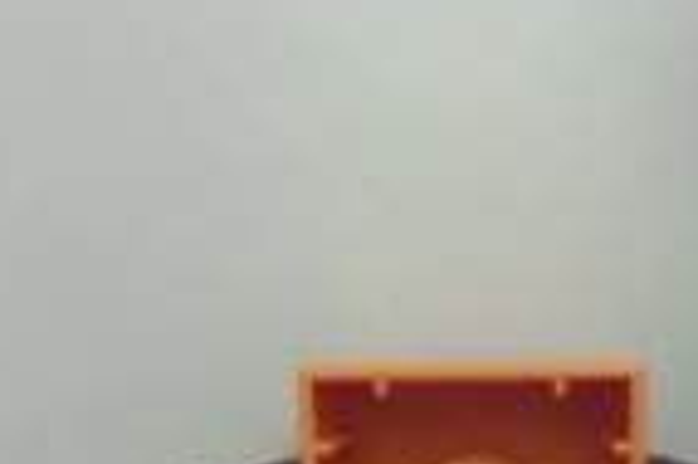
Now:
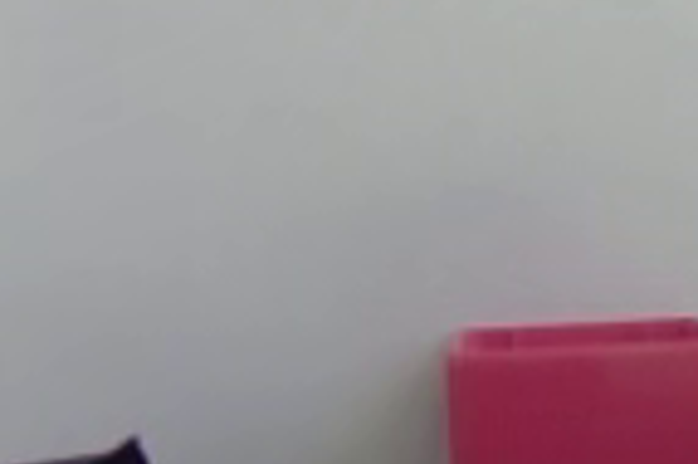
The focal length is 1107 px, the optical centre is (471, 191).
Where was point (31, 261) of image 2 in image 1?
[568, 244]
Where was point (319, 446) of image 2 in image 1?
out of view
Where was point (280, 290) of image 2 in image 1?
out of view
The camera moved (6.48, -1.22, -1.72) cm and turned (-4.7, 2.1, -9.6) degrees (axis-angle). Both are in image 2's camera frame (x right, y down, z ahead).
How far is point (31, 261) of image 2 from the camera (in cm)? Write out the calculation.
Match in image 1: (568, 244)
Lens distortion: too large to triangulate
Depth by eye: about 14.0 cm
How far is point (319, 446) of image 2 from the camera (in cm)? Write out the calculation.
Match in image 1: out of view, so can't triangulate
Depth by eye: about 13.8 cm
